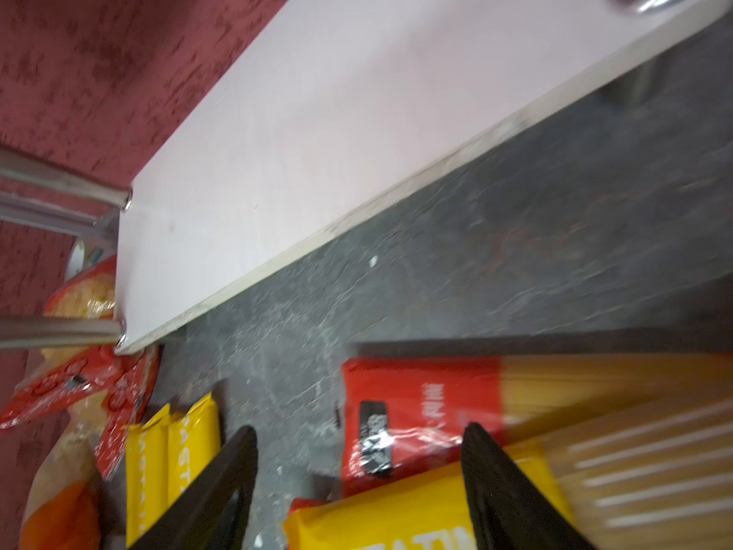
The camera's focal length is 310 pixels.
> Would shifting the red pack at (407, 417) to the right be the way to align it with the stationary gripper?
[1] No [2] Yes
[1] No
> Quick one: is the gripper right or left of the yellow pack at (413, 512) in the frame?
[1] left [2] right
[1] left
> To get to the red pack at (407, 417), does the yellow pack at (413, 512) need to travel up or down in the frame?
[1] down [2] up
[2] up
